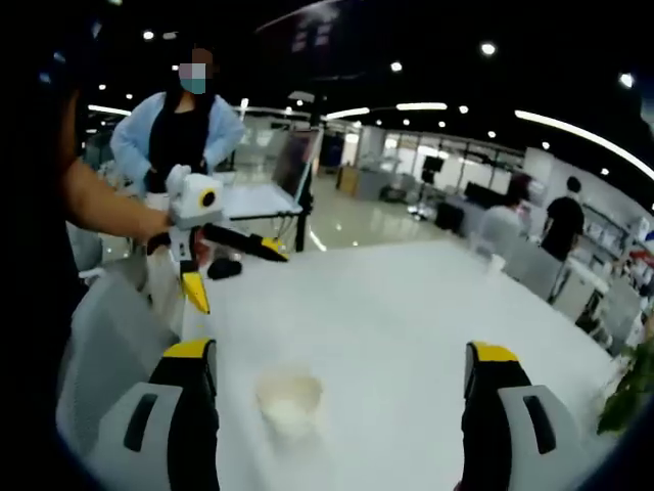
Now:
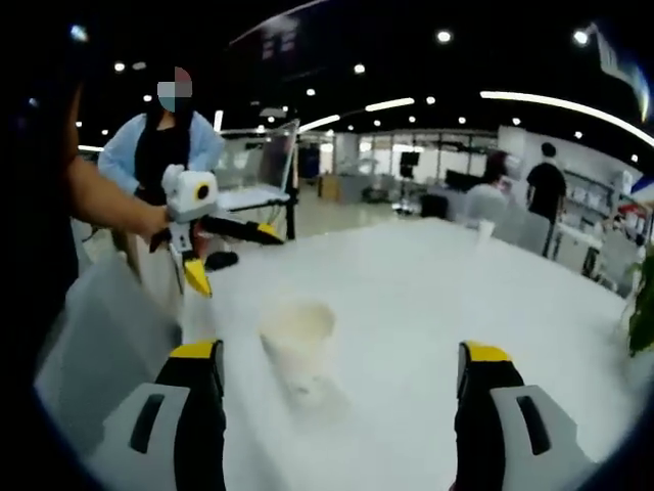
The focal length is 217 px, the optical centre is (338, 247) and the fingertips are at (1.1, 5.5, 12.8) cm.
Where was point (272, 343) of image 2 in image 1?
[264, 410]
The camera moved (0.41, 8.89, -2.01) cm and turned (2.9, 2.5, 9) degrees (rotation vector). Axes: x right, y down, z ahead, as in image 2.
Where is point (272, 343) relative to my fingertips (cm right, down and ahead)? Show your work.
In image 1: (264, 410)
Lens distortion: too large to triangulate
Estimated depth ≈ 16.3 cm
Right of the camera ≈ -5.5 cm
Down from the camera ≈ 8.0 cm
From the fingertips = (right, down, depth) - fingertips = (-5.5, 8.0, 16.3) - (1.1, 5.5, 12.8) = (-6.6, 2.5, 3.5) cm
Between the fingers? no
